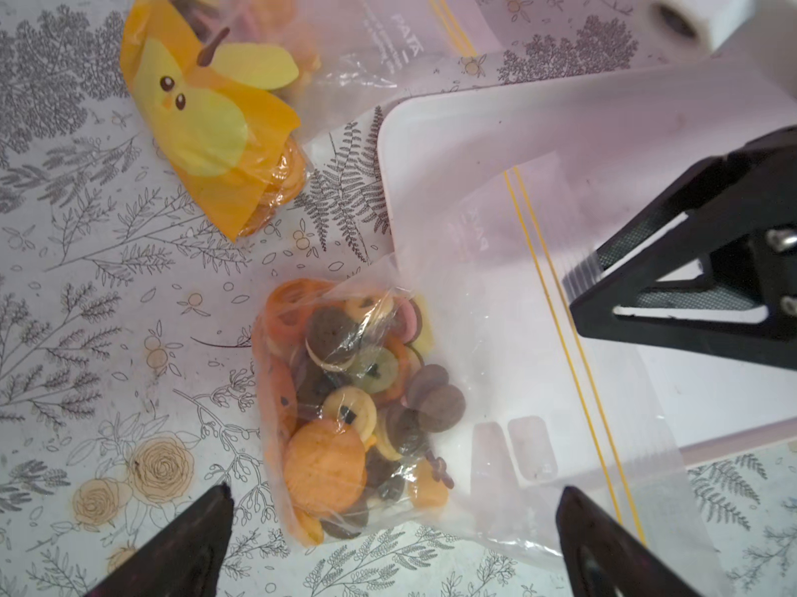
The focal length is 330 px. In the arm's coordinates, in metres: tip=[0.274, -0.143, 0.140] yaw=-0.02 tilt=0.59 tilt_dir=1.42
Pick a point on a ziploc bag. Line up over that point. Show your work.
Ziploc bag: pixel (355, 407)
Where the gripper would land: (386, 434)
Error right in the picture ≈ -0.015 m
Error up in the picture ≈ 0.014 m
Picture right, in the arm's axes = (cos(yaw), sin(yaw)) = (cos(-0.02), sin(-0.02)) = (1.000, -0.020)
Picture up, in the arm's axes = (-sin(yaw), cos(yaw)) = (0.020, 1.000)
Move = error right * picture right + error up * picture up = -0.015 * (1.000, -0.020) + 0.014 * (0.020, 1.000) = (-0.015, 0.014) m
Goal = tip + move = (0.274, -0.143) + (-0.015, 0.014) = (0.259, -0.129) m
Length of the move = sqrt((-0.015)^2 + 0.014^2) = 0.021 m
Lined up before the move (within 0.02 m)? 0.021 >= 0.02, so no
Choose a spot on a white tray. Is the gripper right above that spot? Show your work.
White tray: pixel (455, 138)
Where the gripper would land: (386, 434)
Error right in the picture ≈ 0.052 m
Error up in the picture ≈ 0.182 m
Picture right, in the arm's axes = (cos(yaw), sin(yaw)) = (cos(-0.02), sin(-0.02)) = (1.000, -0.020)
Picture up, in the arm's axes = (-sin(yaw), cos(yaw)) = (0.020, 1.000)
Move = error right * picture right + error up * picture up = 0.052 * (1.000, -0.020) + 0.182 * (0.020, 1.000) = (0.056, 0.181) m
Goal = tip + move = (0.274, -0.143) + (0.056, 0.181) = (0.330, 0.038) m
Length of the move = sqrt(0.056^2 + 0.181^2) = 0.189 m
Lined up (within 0.02 m)? 0.189 >= 0.02, so no
